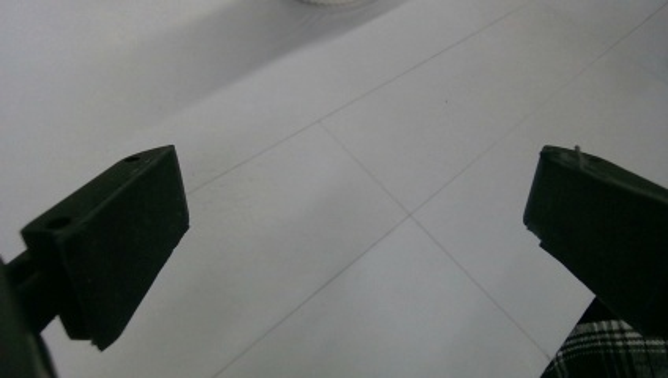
Operator: Is pixel x=330, y=262 nearer to the point the photo was taken from than pixel x=391, y=81?
Robot: yes
Operator: Can you estimate how far pixel x=205, y=63 is from the plaid sleeve at pixel x=615, y=355? I need it in inches. Tell me briefly.
Robot: Just about 13.7 in.
Operator: Could you check which is nearer to the camera, pixel x=621, y=46 or the plaid sleeve at pixel x=615, y=355? Answer in a sentence.
Robot: The plaid sleeve at pixel x=615, y=355 sits closer.
Operator: In this image, which is closer: pixel x=205, y=63 or pixel x=2, y=249? Tell me briefly.
Robot: Should be pixel x=2, y=249.
Operator: What depth does the camera see pixel x=418, y=169 at? I need it in inches. Tell me briefly.
Robot: Looks like 9.3 in.
Operator: Please report the distance between the lens and pixel x=462, y=156. I need it in inches. Tell me briefly.
Robot: About 9.7 in.
Operator: Between pixel x=2, y=249 and pixel x=418, y=169, what's the distance? I need it in inches. Answer in a sentence.
Robot: My estimate is 9.5 in.
Operator: Measure the straight-line distance from pixel x=462, y=156 to pixel x=330, y=262. I need it in inches. Tell me briefly.
Robot: Around 5.0 in.
